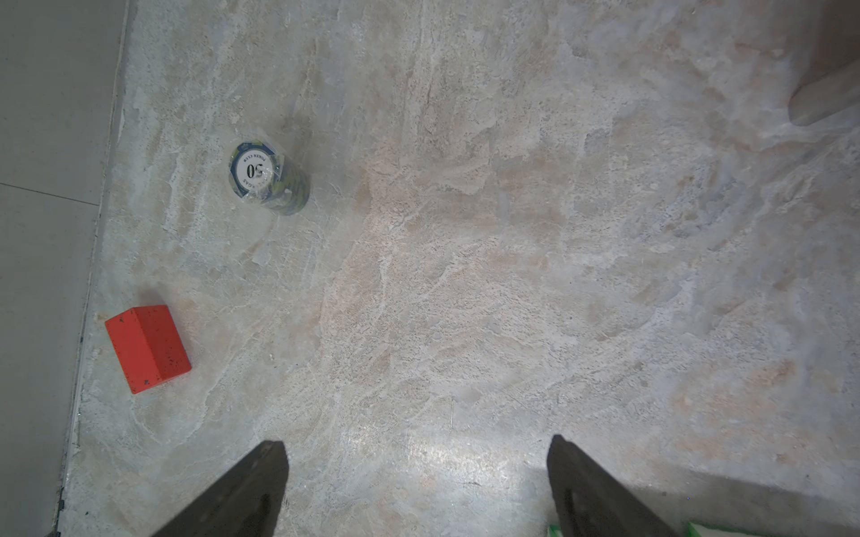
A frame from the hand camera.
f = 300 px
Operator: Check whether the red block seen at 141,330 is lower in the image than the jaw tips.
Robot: No.
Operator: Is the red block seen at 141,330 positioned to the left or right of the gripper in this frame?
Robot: Left.
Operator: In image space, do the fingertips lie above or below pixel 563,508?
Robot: Above.
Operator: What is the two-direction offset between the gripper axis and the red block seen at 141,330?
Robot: Left by 21.0 cm, down by 4.6 cm.
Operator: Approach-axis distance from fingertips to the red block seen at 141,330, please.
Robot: 12.5 cm.
